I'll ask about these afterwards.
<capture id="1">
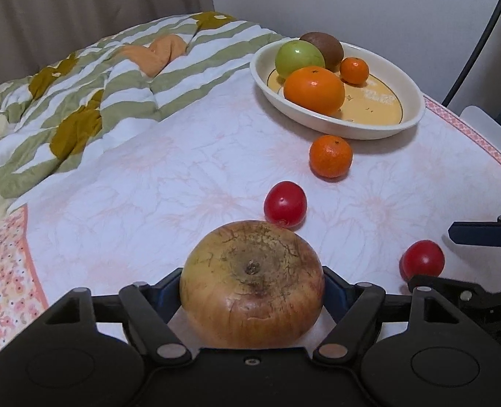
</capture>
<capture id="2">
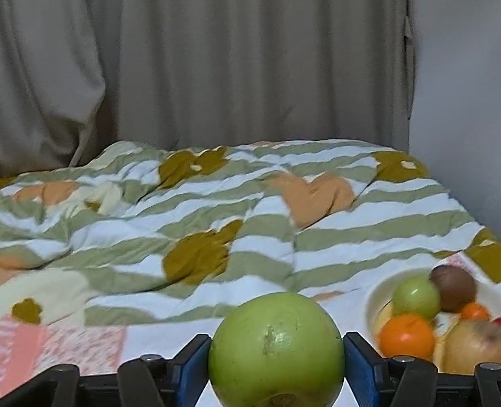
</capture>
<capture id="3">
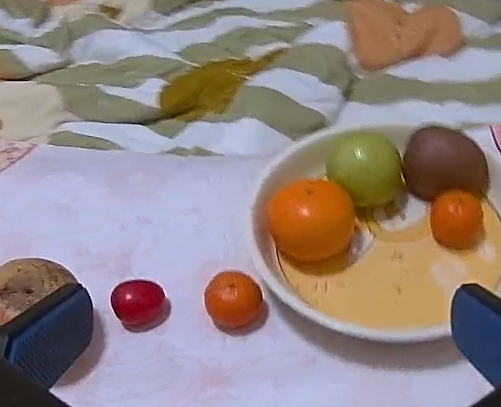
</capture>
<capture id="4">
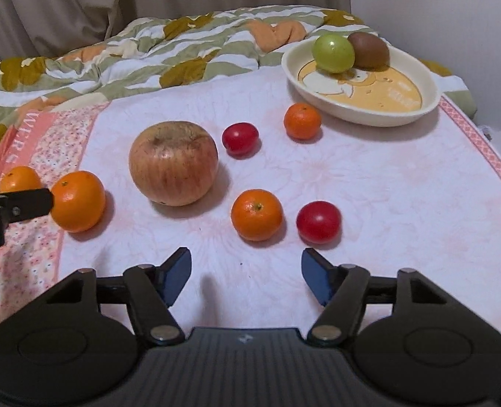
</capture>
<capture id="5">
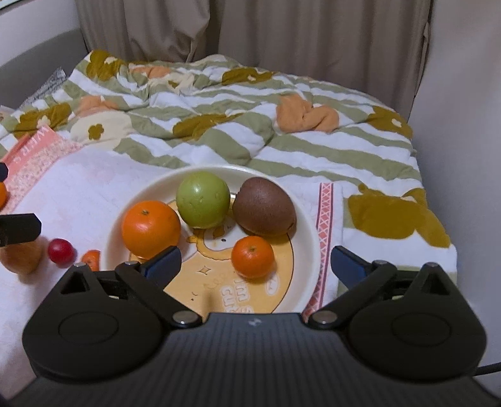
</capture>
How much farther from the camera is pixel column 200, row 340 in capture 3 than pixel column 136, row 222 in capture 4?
13 cm
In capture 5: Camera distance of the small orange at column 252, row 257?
~19 cm
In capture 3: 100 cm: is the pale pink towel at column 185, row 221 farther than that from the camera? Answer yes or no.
No
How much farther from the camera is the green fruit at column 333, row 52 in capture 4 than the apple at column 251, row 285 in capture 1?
18 cm
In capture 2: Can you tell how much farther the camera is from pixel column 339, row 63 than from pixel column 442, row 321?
~104 cm
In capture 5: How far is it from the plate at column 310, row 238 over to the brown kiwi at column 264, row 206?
~5 cm
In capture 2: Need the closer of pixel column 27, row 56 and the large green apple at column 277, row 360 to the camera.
The large green apple at column 277, row 360
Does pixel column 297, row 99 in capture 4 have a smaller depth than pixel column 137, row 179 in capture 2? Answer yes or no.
Yes
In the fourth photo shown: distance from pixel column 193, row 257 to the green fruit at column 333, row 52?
~28 cm
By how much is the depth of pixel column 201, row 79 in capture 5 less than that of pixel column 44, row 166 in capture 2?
38 cm
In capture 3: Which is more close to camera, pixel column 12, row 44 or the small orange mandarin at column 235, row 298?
The small orange mandarin at column 235, row 298
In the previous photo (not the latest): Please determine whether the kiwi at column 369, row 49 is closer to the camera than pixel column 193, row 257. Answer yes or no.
No
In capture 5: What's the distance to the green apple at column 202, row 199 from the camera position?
~21 cm
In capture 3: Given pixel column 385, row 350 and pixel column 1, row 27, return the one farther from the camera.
Pixel column 1, row 27
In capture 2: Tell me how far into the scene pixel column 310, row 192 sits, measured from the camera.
~102 cm
